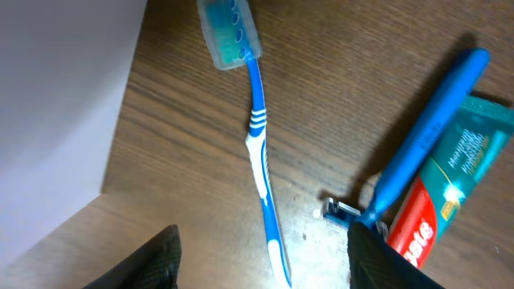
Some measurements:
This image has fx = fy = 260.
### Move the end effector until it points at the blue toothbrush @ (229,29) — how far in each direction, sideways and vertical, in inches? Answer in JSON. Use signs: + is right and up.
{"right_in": -0.5, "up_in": 2.7}

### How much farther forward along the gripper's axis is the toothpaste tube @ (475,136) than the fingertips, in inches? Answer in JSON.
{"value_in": 2.0}

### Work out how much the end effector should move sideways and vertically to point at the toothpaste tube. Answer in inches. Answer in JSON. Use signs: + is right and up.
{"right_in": 4.4, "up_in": 0.8}

